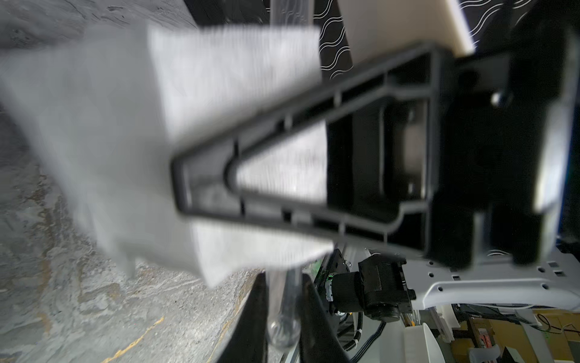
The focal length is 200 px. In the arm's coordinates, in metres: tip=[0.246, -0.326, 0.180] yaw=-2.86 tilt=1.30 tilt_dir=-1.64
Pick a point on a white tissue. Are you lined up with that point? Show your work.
White tissue: at (126, 141)
Going straight down, the gripper lands at: (138, 313)
Error right in the image ~ -0.080 m
Error up in the image ~ 0.023 m
Image right, in the arm's axes = (cos(yaw), sin(yaw)) = (cos(-2.86), sin(-2.86)) = (-0.961, -0.278)
Image up, in the arm's axes = (-sin(yaw), cos(yaw)) = (0.278, -0.961)
Move = error right * image right + error up * image up = -0.080 * (-0.961, -0.278) + 0.023 * (0.278, -0.961) = (0.083, 0.000) m
New position = tip + move = (0.246, -0.326) + (0.083, 0.000) = (0.329, -0.326) m
Length of the move = sqrt(0.083**2 + 0.000**2) = 0.083 m
Lined up (within 0.02 m)? 0.083 >= 0.02, so no
